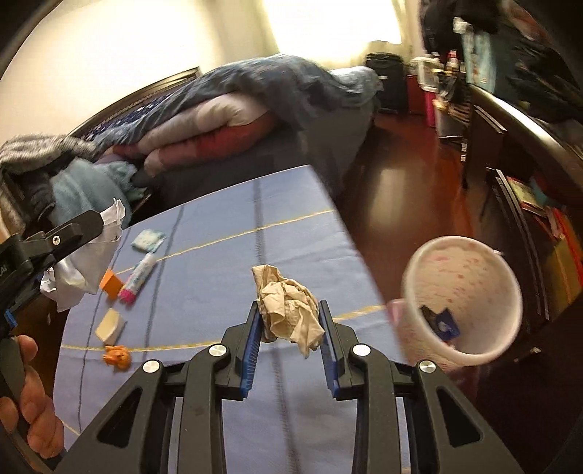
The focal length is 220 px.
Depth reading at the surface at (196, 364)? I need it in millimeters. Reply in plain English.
The estimated depth of the surface at (196, 364) from the camera is 65 mm.
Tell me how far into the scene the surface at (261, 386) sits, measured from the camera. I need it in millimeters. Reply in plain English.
The surface at (261, 386) is at a depth of 170 mm.
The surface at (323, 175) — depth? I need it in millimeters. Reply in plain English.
The camera is separated from the surface at (323, 175) by 736 mm.
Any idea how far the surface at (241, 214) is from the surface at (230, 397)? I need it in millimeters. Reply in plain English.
A straight line from the surface at (241, 214) to the surface at (230, 397) would be 313 mm long.
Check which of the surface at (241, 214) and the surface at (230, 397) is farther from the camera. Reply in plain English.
Of the surface at (241, 214) and the surface at (230, 397), the camera is farther from the surface at (241, 214).
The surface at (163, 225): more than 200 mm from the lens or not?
yep
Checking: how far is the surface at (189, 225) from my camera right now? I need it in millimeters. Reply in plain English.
From the lens, the surface at (189, 225) is about 368 mm away.
